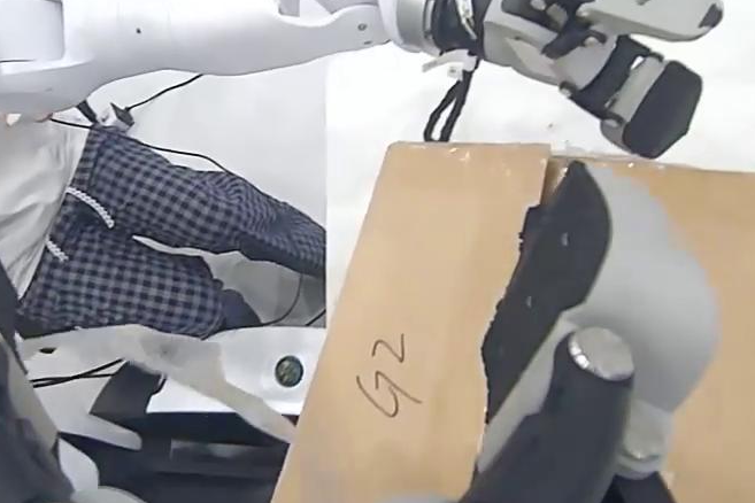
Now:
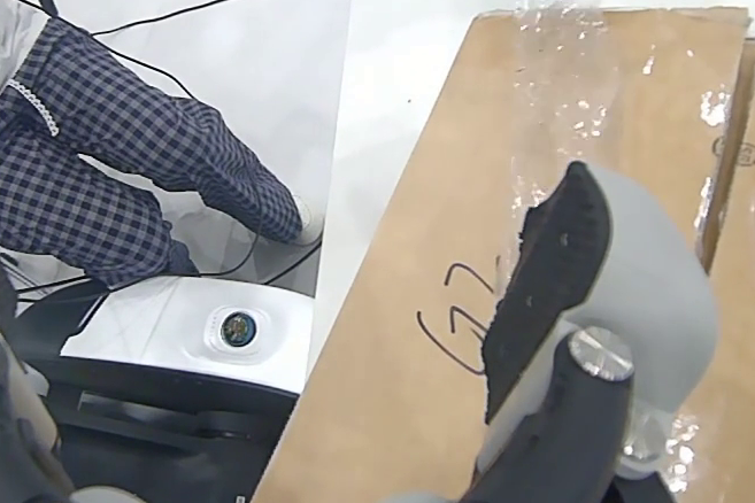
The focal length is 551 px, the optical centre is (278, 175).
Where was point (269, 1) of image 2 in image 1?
hidden
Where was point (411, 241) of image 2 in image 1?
[350, 335]
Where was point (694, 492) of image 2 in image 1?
hidden
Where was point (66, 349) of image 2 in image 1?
[151, 406]
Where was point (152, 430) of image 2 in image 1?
[237, 465]
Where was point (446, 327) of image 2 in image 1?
[373, 396]
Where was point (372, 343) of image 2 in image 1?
[330, 411]
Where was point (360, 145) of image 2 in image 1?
[347, 221]
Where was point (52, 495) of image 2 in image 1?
on the gripper
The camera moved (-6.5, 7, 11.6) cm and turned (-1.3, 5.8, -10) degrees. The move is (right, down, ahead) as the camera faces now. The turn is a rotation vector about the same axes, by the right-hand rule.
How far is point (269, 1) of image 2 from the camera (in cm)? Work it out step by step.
Same point in image 1: hidden, so can't triangulate
Estimated depth ≈ 157.7 cm
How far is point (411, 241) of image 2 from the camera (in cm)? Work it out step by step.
Same point in image 1: (350, 335)
Lens distortion: small
Without the rotation = (350, 335) rotated by (1.3, -5.8, 10) degrees = (266, 326)
Shift in x = 266 - 411 = -145 px
Pixels from centre = 266 - 278 = -12 px
Depth = (focal length * move right - pixels from centre * move ahead) / shift = (551 * (-6.5) - (-12) * 11.6) / (-145) = (-3581.5 - (-139.2)) / (-145) = -3442.3 / (-145) = 23.7 cm
